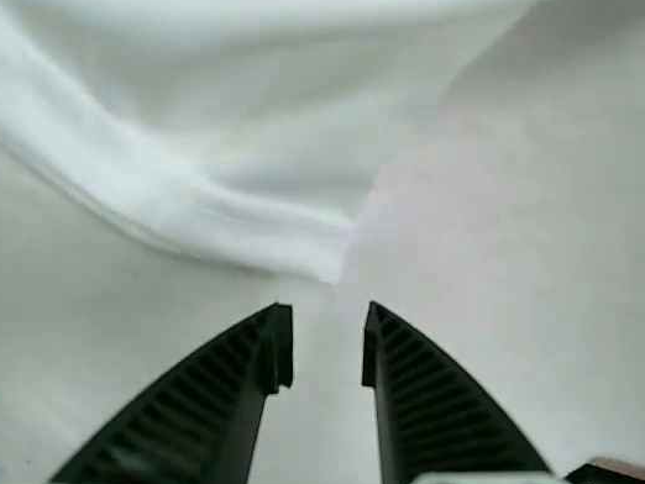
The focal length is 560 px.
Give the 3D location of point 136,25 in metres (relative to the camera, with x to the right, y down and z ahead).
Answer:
(-0.041, -0.048, 0.123)

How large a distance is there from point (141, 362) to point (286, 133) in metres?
0.082

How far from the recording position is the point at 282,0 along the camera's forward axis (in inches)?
4.81

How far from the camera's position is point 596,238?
0.154 meters

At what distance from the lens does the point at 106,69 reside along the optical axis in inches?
5.00

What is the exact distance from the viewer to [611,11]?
128 mm

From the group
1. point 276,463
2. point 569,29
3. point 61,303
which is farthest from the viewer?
point 276,463

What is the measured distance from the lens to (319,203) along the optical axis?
145 mm

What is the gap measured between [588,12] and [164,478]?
12.9 centimetres

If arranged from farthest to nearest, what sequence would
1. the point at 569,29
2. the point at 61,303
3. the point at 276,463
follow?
the point at 276,463
the point at 61,303
the point at 569,29

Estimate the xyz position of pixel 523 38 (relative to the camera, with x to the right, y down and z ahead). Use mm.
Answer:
(46, -47, 129)

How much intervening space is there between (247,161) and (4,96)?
5.7 cm

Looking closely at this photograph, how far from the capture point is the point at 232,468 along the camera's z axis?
0.311ft

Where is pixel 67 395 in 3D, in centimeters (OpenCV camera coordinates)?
(-7.7, 4.7, 16.9)

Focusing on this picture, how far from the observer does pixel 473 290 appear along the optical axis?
0.160 meters

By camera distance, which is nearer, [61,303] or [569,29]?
[569,29]

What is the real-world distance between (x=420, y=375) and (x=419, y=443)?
0.71 inches

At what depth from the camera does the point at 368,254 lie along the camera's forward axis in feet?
0.500

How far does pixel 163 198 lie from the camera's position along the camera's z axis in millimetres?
142

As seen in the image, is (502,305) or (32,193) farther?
(502,305)

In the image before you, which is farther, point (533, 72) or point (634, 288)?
point (634, 288)

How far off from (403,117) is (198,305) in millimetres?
76

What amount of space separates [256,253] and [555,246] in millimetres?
82
